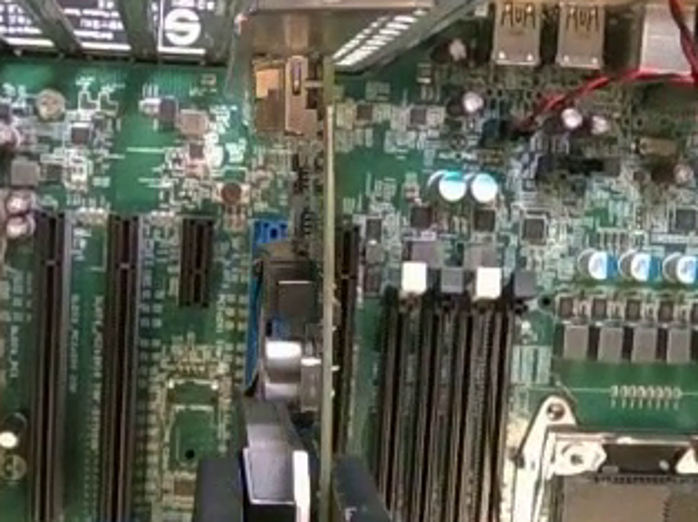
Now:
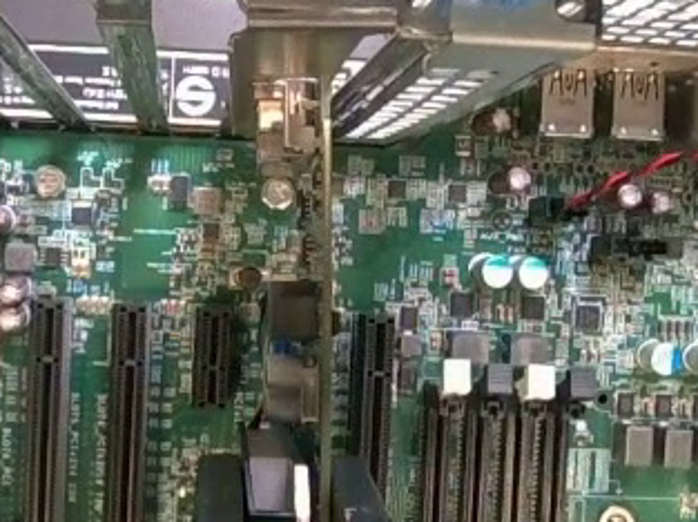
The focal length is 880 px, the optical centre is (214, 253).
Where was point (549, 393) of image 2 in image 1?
[495, 293]
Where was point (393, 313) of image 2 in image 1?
[359, 223]
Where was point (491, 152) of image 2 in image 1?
[450, 80]
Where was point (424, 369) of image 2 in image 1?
[387, 274]
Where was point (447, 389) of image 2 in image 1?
[405, 289]
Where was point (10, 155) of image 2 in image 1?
[14, 80]
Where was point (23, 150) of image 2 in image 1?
[26, 76]
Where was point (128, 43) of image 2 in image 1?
out of view
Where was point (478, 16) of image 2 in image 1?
out of view
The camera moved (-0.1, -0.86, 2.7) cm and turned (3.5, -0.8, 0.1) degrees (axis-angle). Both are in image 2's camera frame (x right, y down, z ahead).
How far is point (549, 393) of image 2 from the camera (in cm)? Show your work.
In image 1: (495, 293)
Lens distortion: small
Corrected for the turn = (495, 293) rotated by (-3.5, 0.8, -0.1) degrees = (510, 347)
Parallax in y = 347 − 393 = -46 px
Pixels from centre = 347 − 253 = 94 px
Depth = (focal length × move down − pixels from centre × move ahead) ÷ parallax = (880 × (-0.86) − 94 × 2.7) ÷ (-46) = (-756.8 − 253.8) ÷ (-46) = -1010.6 ÷ (-46) = 22.0 cm
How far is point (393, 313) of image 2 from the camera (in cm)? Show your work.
In image 1: (359, 223)
Lens distortion: small
Corrected for the turn = (359, 223) rotated by (-3.5, 0.8, -0.1) degrees = (372, 277)
Parallax in y = 277 − 313 = -36 px
Pixels from centre = 277 − 253 = 24 px
Depth = (focal length × move down − pixels from centre × move ahead) ÷ parallax = (880 × (-0.86) − 24 × 2.7) ÷ (-36) = (-756.8 − 64.8) ÷ (-36) = -821.6 ÷ (-36) = 22.8 cm
